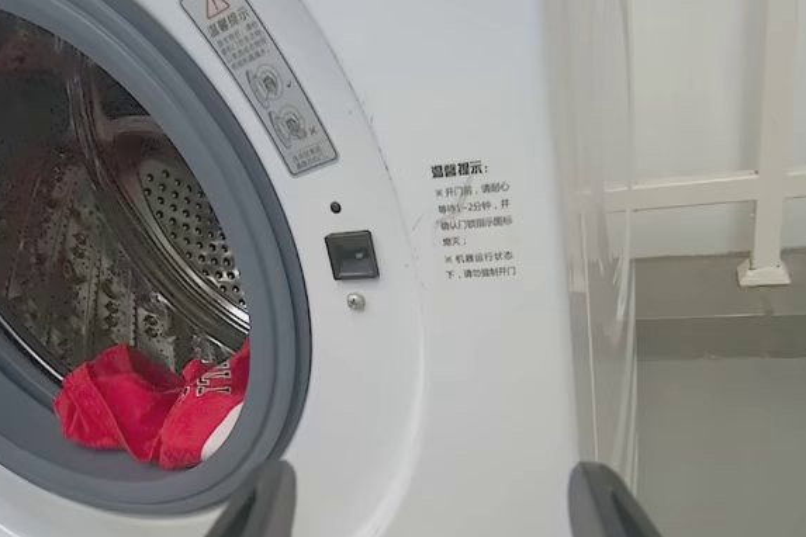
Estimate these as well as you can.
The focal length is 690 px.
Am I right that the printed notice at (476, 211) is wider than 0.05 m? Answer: nope
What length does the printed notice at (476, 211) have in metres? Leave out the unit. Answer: 0.044
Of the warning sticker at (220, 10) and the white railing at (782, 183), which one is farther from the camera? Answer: white railing
